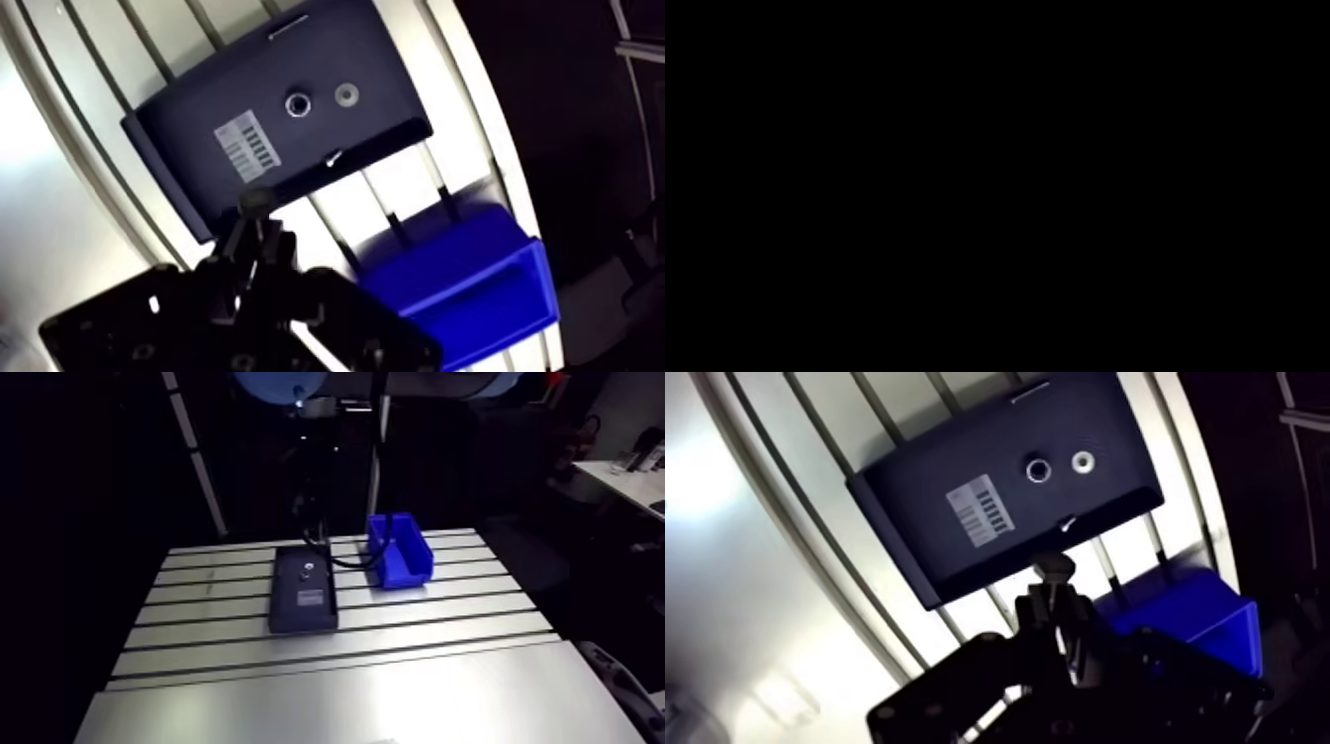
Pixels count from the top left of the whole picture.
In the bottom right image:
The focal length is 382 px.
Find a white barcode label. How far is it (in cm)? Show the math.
Location: (980, 511)
Opposite edges: (966, 484), (994, 538)
Apparent size = sqrt((994 - 966)^2 + (538 - 484)^2) = 61 px
Actual size: about 4.9 cm
Distance = focal length * actual size / apparent size = 382 * 4.9 / 61 = 30.7 cm
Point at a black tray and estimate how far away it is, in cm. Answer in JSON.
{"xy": [914, 491], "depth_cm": 28.9}
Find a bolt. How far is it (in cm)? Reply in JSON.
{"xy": [1053, 563], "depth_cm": 17.0}
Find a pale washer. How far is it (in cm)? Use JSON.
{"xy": [1083, 462], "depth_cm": 27.8}
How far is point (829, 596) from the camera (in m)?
0.33
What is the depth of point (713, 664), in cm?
36.5
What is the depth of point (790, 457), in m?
0.28
